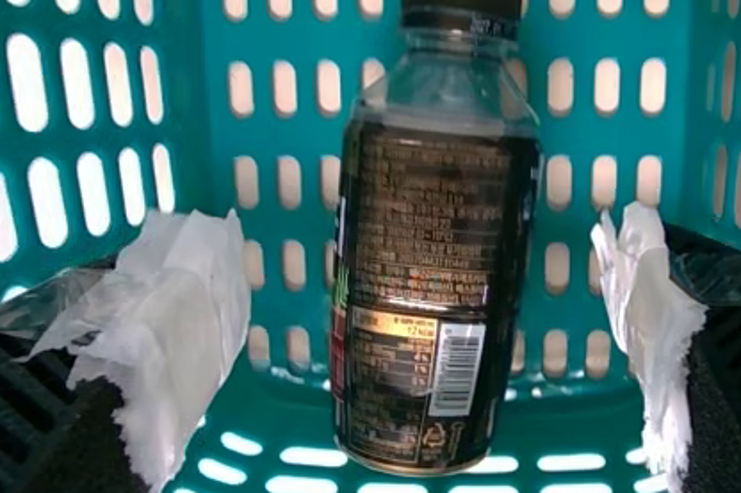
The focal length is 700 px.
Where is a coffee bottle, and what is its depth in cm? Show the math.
Position in the image: (431, 266)
Edge pixels: (338, 215), (529, 233)
Apparent size = √((529 − 338)² + (233 − 215)²) = 192 px
Physical size ≈ 6.2 cm
Distance = focal length × physical size ÷ apparent size = 700 × 6.2 ÷ 192 = 22.6 cm
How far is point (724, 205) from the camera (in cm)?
24.5
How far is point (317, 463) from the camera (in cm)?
27.3
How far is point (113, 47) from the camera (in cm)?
22.6
